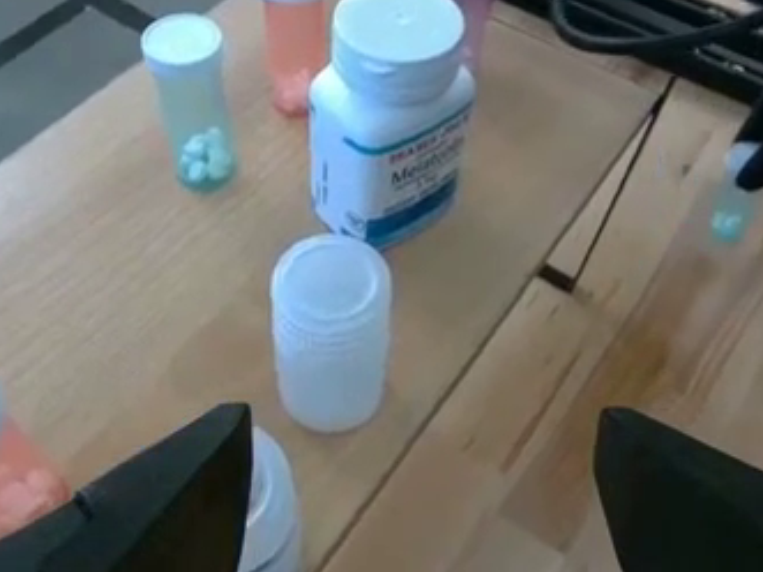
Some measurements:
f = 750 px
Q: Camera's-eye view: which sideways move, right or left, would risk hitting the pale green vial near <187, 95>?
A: left
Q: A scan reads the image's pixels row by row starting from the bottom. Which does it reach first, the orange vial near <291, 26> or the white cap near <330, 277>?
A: the white cap
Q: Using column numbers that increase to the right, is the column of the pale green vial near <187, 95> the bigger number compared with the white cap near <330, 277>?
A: no
